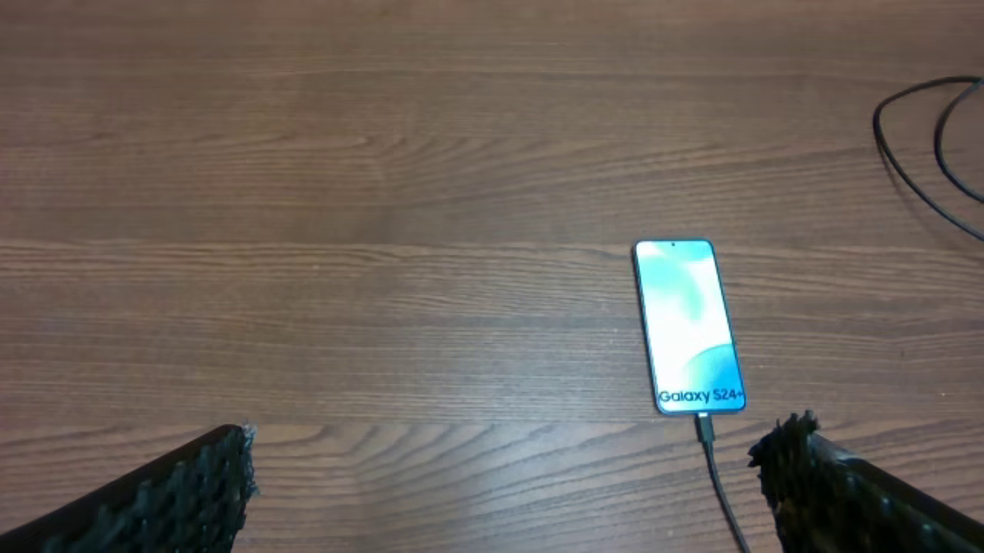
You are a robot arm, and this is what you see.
check: width of the phone < 10 cm? Answer: Yes
Estimate the actual length of the phone. (Unit: cm) Leave out the unit. Answer: 15.7
